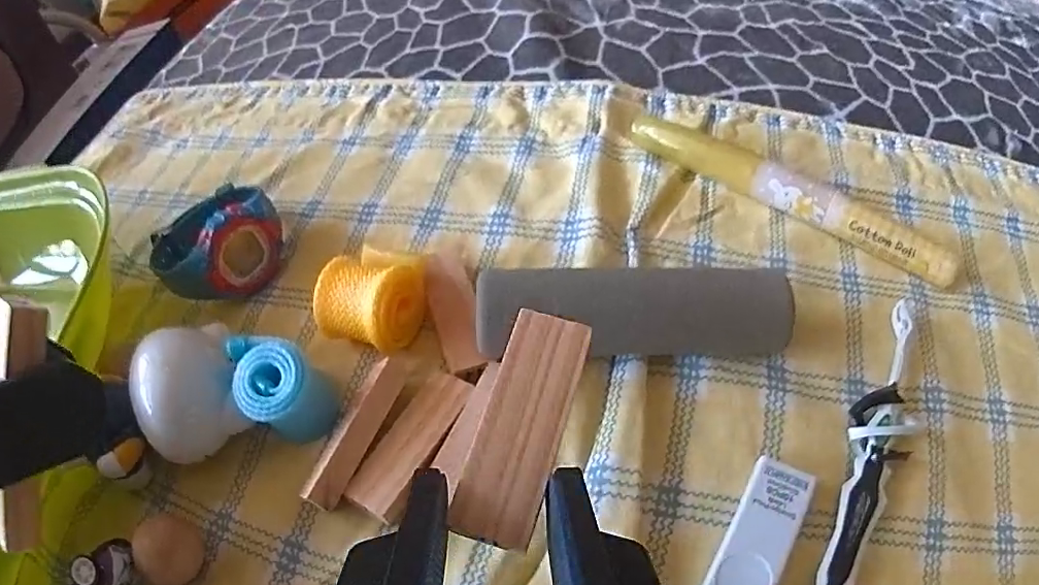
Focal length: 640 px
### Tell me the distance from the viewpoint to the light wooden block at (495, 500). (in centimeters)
Approximately 12 centimeters.

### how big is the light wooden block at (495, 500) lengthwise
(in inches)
My estimate is 2 inches.

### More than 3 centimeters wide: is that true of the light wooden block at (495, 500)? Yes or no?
No.

